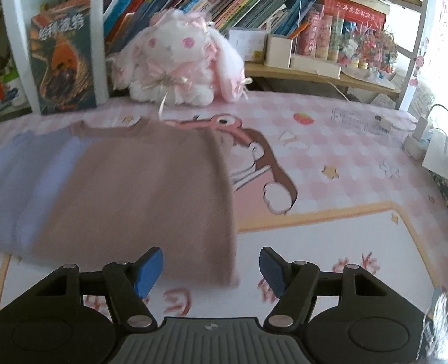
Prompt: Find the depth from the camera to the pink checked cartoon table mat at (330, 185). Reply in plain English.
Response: In this image, the depth of the pink checked cartoon table mat at (330, 185) is roughly 0.285 meters.

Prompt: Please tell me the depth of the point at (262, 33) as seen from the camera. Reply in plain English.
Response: The camera sees the point at (262, 33) at a depth of 0.443 meters.

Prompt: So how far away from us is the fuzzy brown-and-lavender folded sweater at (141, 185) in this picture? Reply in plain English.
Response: The estimated depth of the fuzzy brown-and-lavender folded sweater at (141, 185) from the camera is 0.250 meters.

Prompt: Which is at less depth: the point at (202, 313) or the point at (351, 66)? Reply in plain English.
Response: Depth-wise, of the point at (202, 313) and the point at (351, 66), the nearer is the point at (202, 313).

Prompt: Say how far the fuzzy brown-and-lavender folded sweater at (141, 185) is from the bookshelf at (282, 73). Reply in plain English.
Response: A string stretched from the fuzzy brown-and-lavender folded sweater at (141, 185) to the bookshelf at (282, 73) would measure 0.388 meters.

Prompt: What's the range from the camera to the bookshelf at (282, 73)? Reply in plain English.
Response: The bookshelf at (282, 73) has a depth from the camera of 0.468 meters.

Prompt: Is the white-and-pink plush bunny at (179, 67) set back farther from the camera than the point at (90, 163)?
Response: Yes

